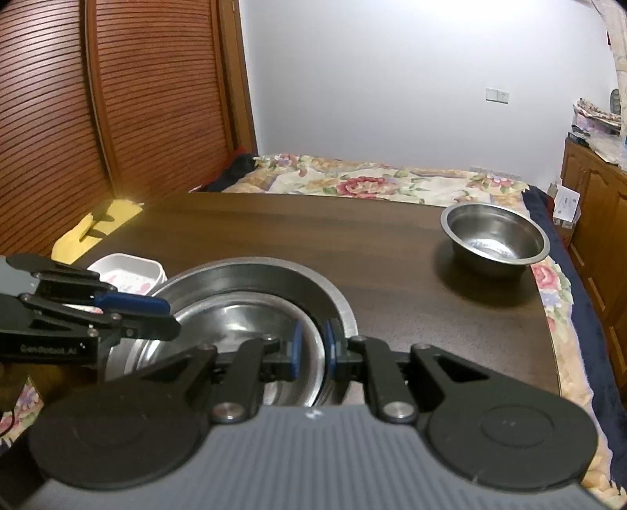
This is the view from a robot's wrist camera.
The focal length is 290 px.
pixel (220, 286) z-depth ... 19.3 cm
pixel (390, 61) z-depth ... 161.0 cm
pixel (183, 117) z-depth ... 105.6 cm
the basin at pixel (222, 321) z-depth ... 19.0 cm
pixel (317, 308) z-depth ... 16.9 cm
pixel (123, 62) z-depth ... 69.4 cm
